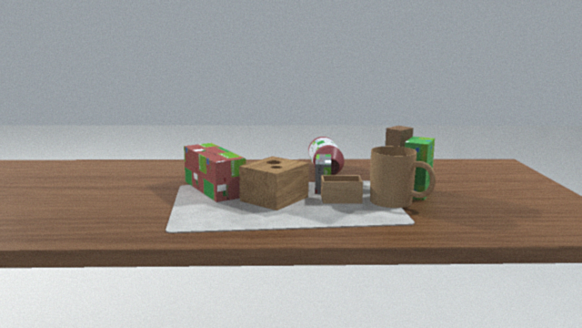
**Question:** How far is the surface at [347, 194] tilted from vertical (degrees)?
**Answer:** 0 deg.

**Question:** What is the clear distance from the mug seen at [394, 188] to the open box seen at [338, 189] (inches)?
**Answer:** 0.6 in.

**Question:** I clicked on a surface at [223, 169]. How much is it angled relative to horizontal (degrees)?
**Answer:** 90 deg.

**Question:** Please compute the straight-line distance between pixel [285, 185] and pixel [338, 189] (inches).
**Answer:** 3.9 in.

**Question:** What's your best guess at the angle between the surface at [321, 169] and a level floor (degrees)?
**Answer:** 90 deg.

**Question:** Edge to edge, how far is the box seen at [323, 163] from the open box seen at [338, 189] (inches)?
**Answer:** 0.3 in.

